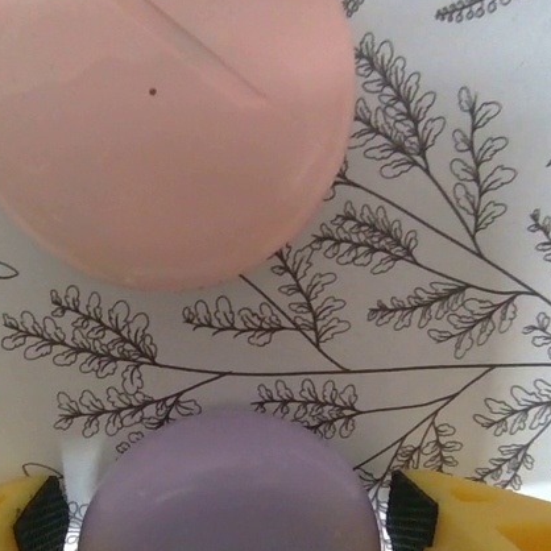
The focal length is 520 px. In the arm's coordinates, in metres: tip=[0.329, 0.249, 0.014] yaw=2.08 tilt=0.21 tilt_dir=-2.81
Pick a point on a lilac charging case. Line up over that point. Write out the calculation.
Lilac charging case: at (232, 505)
Where the gripper would land: (227, 496)
Offset right in the picture: about 0.000 m
Offset up in the picture: about 0.008 m
Picture right, in the arm's axes = (cos(yaw), sin(yaw)) = (cos(2.08), sin(2.08)) = (-0.487, 0.873)
Picture up, in the arm's axes = (-sin(yaw), cos(yaw)) = (-0.873, -0.487)
Move = offset right * picture right + offset up * picture up = 0.000 * (-0.487, 0.873) + 0.008 * (-0.873, -0.487) = (-0.007, -0.004) m
Target = tip + move = (0.329, 0.249) + (-0.007, -0.004) = (0.322, 0.245) m
Distance to move = sqrt((-0.007)^2 + (-0.004)^2) = 0.008 m
Lined up before moving (within 0.02 m)? 0.008 < 0.02, so yes
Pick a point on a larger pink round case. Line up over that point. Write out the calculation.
Larger pink round case: at (154, 121)
Where the gripper would land: (227, 496)
Offset right in the picture: about -0.008 m
Offset up in the picture: about 0.062 m
Picture right, in the arm's axes = (cos(yaw), sin(yaw)) = (cos(2.08), sin(2.08)) = (-0.487, 0.873)
Picture up, in the arm's axes = (-sin(yaw), cos(yaw)) = (-0.873, -0.487)
Move = offset right * picture right + offset up * picture up = -0.008 * (-0.487, 0.873) + 0.062 * (-0.873, -0.487) = (-0.050, -0.037) m
Target = tip + move = (0.329, 0.249) + (-0.050, -0.037) = (0.279, 0.212) m
Distance to move = sqrt((-0.050)^2 + (-0.037)^2) = 0.062 m
Lined up before moving (within 0.02 m)? 0.062 >= 0.02, so no
